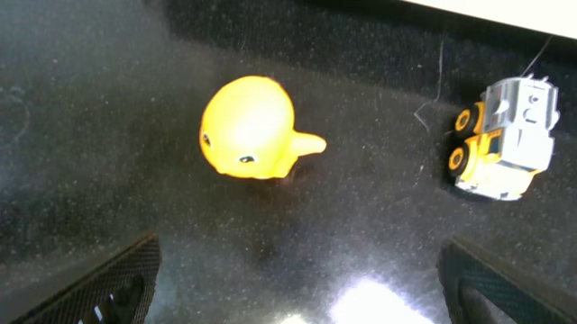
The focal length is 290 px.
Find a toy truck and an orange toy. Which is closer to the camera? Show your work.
Toy truck: pixel (505, 135), depth ≈ 24.4 cm
Orange toy: pixel (253, 130), depth ≈ 18.1 cm
Depths: 18.1 < 24.4
Closer: orange toy
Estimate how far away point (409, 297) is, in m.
0.274
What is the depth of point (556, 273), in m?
0.277
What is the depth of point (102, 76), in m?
0.342
